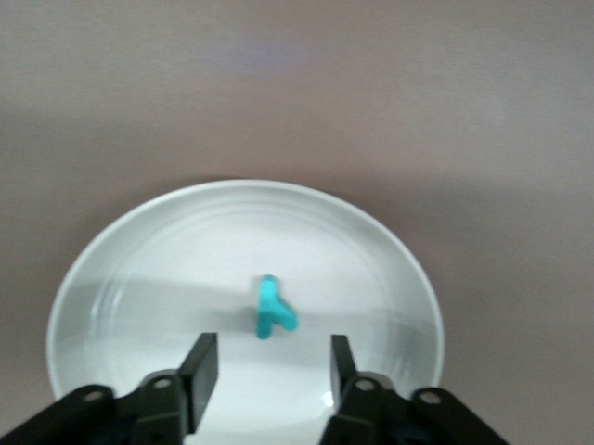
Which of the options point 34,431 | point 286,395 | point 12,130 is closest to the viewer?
point 34,431

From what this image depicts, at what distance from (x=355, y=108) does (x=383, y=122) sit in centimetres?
1.6

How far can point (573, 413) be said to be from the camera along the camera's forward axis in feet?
0.78

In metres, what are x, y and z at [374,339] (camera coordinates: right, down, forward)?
(0.042, 0.066, 0.203)

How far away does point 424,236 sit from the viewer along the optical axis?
0.20m

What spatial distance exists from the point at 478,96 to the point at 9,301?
26.5 centimetres

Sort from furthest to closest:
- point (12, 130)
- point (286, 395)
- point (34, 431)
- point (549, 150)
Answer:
point (286, 395) → point (549, 150) → point (12, 130) → point (34, 431)

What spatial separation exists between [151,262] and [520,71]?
0.676 ft

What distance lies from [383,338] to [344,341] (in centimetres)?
6.3

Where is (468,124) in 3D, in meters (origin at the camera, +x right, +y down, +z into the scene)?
(0.085, -0.050, 0.180)

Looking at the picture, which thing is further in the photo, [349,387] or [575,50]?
[575,50]

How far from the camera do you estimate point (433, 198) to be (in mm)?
189

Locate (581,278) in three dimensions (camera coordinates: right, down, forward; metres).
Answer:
(0.166, 0.032, 0.210)

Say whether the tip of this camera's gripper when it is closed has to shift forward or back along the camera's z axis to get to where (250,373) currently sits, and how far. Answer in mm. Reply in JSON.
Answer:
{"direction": "forward", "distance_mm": 43}

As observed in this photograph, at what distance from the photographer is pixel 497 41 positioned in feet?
0.56

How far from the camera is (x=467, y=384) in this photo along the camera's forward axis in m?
0.23

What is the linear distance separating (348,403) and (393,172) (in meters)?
0.12

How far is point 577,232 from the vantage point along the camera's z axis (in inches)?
7.90

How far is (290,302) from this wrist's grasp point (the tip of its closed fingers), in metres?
0.04

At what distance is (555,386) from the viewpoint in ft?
0.76

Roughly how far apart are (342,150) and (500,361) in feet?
0.55

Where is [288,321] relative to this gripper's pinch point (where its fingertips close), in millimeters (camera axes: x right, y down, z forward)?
(5, -8, 26)

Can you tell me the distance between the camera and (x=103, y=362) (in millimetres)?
190

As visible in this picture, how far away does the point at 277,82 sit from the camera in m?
0.17

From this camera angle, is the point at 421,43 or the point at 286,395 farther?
the point at 286,395

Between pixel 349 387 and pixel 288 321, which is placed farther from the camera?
pixel 288 321

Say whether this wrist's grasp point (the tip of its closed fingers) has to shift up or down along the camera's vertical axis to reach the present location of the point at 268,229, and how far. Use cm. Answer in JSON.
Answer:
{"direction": "up", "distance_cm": 5.7}
